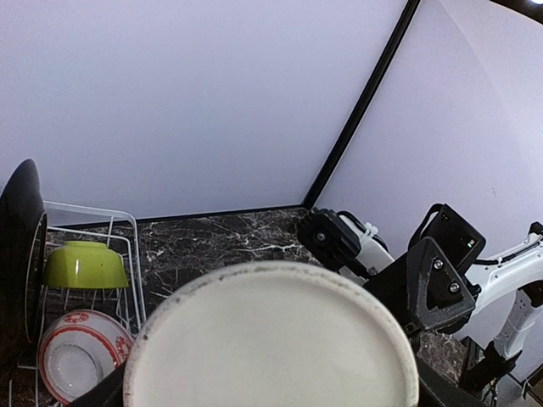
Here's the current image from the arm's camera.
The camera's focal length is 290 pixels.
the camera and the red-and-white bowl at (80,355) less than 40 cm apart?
yes

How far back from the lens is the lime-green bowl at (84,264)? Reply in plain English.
Around 26.6 cm.

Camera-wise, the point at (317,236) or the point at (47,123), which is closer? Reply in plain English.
Pretty sure it's the point at (317,236).

